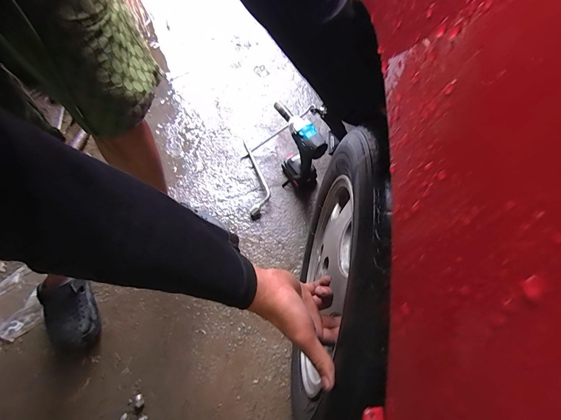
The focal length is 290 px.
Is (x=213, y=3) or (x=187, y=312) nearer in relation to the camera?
(x=187, y=312)

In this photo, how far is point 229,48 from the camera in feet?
4.22

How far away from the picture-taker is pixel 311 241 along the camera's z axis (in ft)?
2.49

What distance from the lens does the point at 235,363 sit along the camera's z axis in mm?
747

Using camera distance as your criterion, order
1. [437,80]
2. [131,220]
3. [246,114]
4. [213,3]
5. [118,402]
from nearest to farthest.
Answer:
[437,80] < [131,220] < [118,402] < [246,114] < [213,3]

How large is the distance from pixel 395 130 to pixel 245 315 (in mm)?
743

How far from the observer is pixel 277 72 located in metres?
1.22

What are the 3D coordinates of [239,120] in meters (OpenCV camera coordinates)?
(-0.156, -0.339, 1.107)

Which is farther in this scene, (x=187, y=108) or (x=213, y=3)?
(x=213, y=3)

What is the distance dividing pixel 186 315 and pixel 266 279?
547mm

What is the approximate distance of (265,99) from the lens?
3.832 ft

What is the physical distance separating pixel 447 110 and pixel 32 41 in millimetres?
541

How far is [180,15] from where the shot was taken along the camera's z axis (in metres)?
1.77

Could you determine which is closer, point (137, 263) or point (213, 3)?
point (137, 263)

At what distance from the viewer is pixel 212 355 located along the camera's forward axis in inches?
29.68

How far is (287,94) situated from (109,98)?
81.6cm

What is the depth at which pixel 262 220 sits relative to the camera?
3.044ft

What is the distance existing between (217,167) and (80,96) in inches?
21.69

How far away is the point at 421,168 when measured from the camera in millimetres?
118

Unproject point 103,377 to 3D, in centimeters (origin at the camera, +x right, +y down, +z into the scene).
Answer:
(-43.9, 41.5, 72.9)

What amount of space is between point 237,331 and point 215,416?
18.8 centimetres

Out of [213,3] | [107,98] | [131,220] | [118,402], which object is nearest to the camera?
[131,220]

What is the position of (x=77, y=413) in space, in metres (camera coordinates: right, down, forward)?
(-0.476, 0.479, 0.689)
